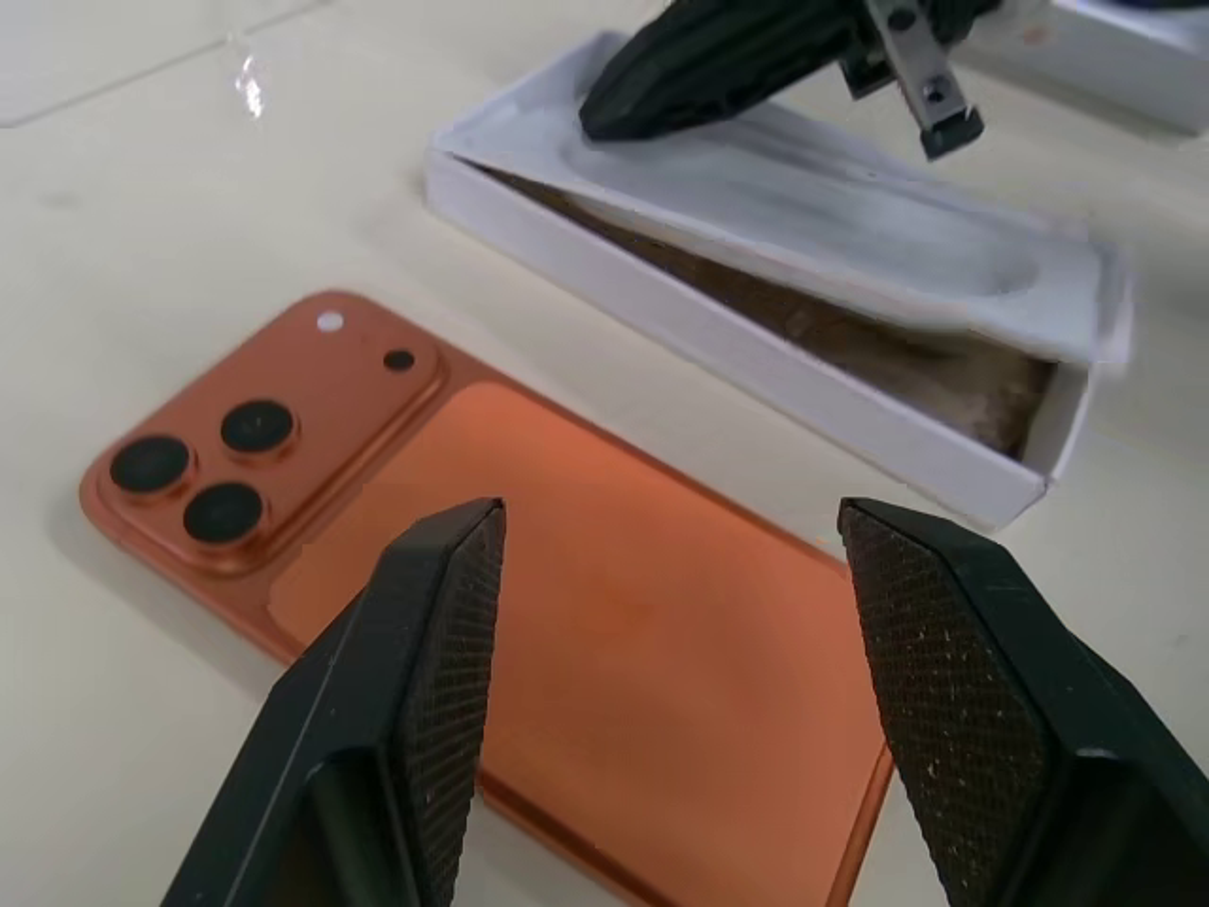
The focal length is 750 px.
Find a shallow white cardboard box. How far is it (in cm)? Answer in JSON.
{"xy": [754, 348], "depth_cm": 18.7}
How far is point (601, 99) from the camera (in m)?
0.214
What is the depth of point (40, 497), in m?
0.153
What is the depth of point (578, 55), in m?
0.236
